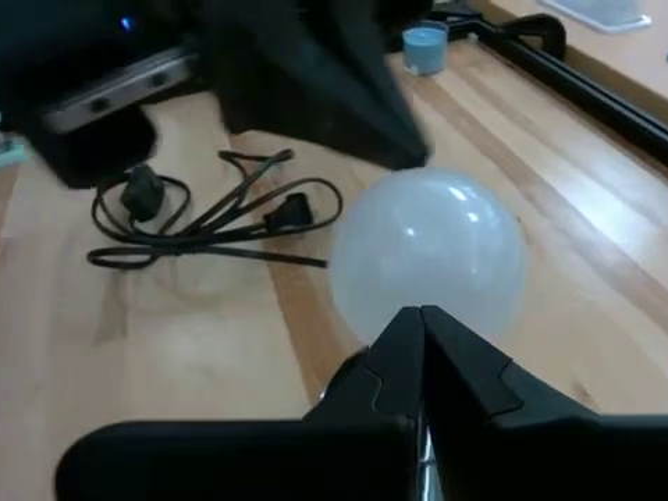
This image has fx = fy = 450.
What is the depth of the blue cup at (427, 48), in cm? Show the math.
Actual span ~ 4.6 cm
Opposite edges: (404, 48), (446, 48)
Span in the image = 446 - 404 = 42 px
Depth = focal length * actual span / span in the image = 450 * 4.6 / 42 = 49.3 cm
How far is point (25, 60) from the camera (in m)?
0.119
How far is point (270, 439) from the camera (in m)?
0.034
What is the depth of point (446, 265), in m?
0.133
